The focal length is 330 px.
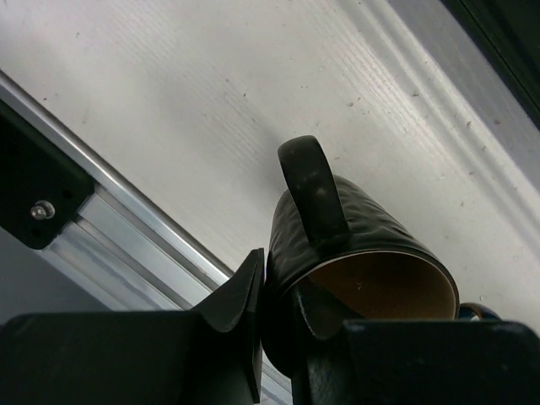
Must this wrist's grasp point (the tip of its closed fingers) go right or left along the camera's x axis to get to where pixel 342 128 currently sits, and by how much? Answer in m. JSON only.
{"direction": "right", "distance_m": 0.039}

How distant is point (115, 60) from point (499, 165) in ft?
0.745

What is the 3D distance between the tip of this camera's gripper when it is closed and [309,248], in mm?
40

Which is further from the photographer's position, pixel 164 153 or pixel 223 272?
pixel 223 272

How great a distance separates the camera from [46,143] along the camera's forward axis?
194 millimetres

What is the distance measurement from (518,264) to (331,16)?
194 millimetres

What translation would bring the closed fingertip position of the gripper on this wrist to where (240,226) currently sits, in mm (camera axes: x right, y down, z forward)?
(-23, -6, 68)

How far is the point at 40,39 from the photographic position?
180 millimetres

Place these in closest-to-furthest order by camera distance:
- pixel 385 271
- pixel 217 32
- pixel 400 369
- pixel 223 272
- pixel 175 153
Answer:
pixel 400 369 < pixel 385 271 < pixel 217 32 < pixel 175 153 < pixel 223 272

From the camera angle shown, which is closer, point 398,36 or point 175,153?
point 398,36

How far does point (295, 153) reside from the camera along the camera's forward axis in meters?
0.109

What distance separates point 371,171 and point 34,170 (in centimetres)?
20.2

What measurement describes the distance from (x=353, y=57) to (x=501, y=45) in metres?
0.069

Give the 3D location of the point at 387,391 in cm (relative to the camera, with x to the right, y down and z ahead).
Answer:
(1.0, 1.6, 2.9)

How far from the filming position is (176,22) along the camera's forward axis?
0.567 ft

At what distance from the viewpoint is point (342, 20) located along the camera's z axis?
0.168m

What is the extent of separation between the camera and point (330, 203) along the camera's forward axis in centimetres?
10.9

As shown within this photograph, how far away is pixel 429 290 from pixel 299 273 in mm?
60

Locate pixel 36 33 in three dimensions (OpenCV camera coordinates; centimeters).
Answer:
(-13.1, -9.5, 17.9)

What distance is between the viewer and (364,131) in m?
0.189

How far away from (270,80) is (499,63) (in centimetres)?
11.6

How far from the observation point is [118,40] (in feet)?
0.584

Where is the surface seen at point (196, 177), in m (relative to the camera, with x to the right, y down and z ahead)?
(-0.050, -0.019, 0.206)

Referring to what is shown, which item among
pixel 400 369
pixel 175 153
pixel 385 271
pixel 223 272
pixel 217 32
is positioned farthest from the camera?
pixel 223 272

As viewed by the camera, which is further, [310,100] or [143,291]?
[143,291]

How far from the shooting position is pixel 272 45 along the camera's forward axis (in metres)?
0.174

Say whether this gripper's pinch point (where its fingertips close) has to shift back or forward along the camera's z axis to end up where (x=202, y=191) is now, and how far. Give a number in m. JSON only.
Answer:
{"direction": "forward", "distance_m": 0.060}
